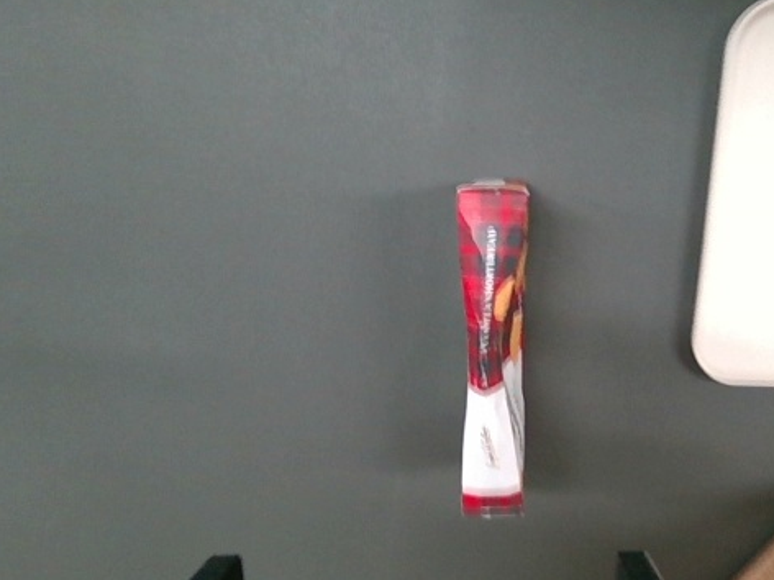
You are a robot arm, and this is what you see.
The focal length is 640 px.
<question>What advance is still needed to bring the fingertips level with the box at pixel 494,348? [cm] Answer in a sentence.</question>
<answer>Moving straight along its axis, the tool tip reaches the level of the box at pixel 494,348 after 22.3 cm.</answer>
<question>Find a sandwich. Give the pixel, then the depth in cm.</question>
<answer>I can't spot any sandwich.</answer>
